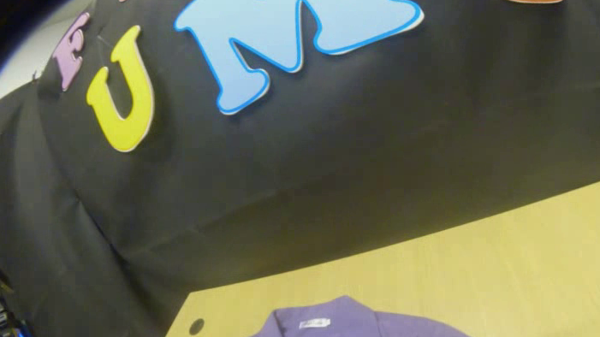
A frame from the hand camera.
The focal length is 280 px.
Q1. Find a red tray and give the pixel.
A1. not visible

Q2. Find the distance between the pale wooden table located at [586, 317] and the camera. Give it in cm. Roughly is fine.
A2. ~12 cm

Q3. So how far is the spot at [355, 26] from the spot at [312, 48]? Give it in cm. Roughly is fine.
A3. ~7 cm

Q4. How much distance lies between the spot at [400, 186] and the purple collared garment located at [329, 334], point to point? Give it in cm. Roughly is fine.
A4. ~27 cm

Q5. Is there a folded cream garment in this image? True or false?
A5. false

